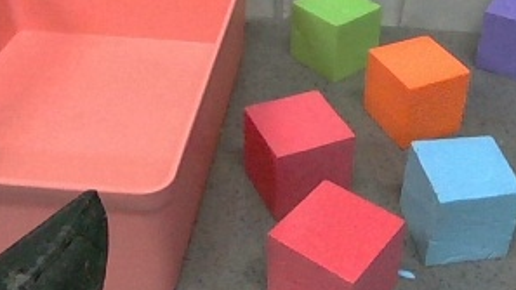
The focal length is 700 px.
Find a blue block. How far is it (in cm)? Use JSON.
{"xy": [461, 190], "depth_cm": 43.5}
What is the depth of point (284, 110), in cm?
49.6
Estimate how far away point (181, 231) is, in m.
0.424
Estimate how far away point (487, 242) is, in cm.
45.8
